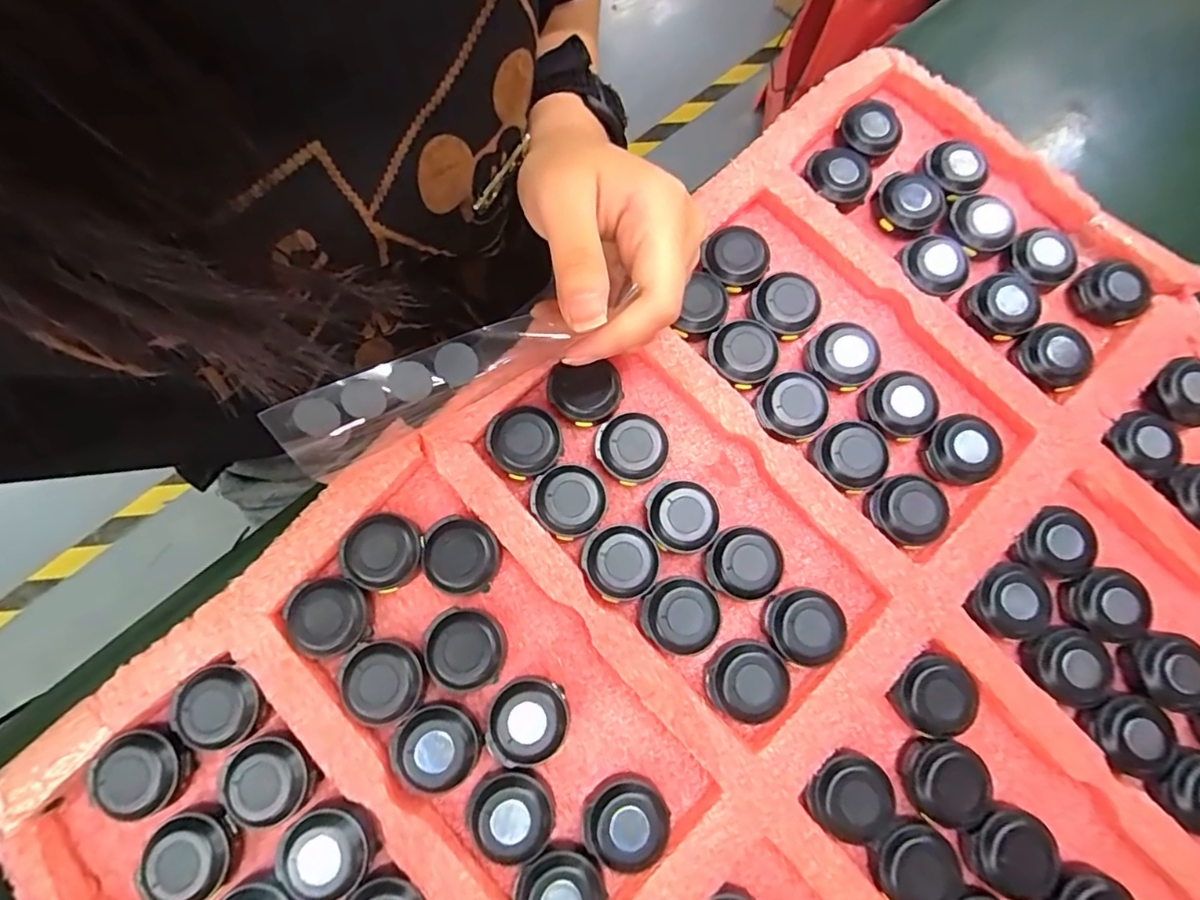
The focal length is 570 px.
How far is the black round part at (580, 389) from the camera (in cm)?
23.9
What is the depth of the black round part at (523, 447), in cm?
23.2
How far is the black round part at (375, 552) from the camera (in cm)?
22.2
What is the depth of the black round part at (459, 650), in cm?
21.6
